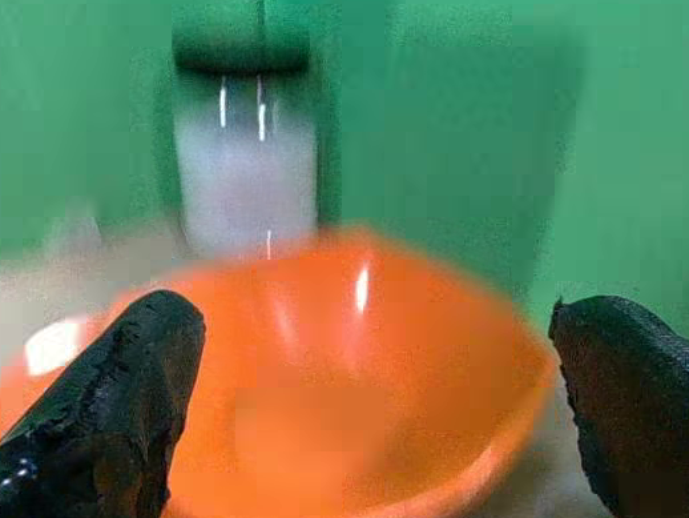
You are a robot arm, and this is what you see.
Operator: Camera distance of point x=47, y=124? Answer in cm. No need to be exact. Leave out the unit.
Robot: 38
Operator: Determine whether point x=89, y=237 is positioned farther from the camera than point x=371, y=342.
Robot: Yes.
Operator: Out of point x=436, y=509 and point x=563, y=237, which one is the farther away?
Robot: point x=563, y=237
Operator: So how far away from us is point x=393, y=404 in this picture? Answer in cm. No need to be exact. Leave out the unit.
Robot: 27
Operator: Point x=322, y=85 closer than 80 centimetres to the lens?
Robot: Yes.
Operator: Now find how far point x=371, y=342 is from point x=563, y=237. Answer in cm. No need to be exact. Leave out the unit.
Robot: 13
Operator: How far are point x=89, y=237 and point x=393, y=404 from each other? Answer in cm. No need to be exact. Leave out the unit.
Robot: 28
